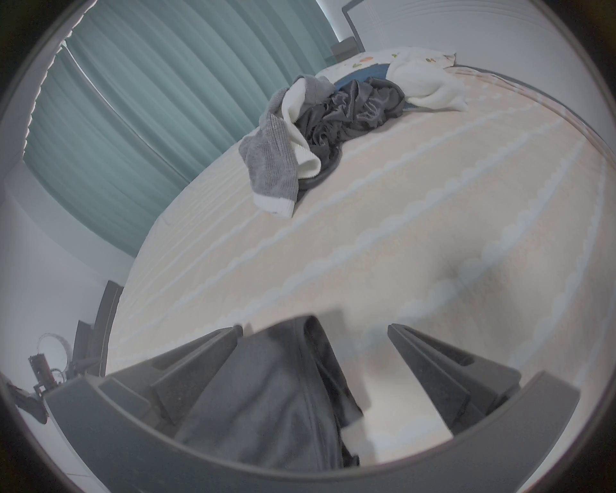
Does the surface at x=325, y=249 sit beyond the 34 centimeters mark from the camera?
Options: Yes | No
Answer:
No
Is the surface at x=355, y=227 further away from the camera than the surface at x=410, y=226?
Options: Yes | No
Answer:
Yes
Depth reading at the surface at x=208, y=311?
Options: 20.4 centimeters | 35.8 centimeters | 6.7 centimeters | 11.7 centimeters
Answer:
20.4 centimeters
